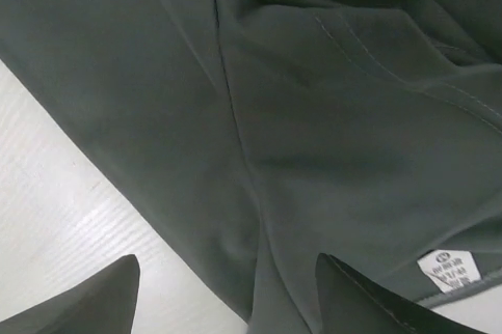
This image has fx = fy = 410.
Tell the distance of the fingers tips to the grey cloth located at <362, 117>.
Straight-line range from the fingertips to the grey cloth located at <362, 117>: 96 millimeters.

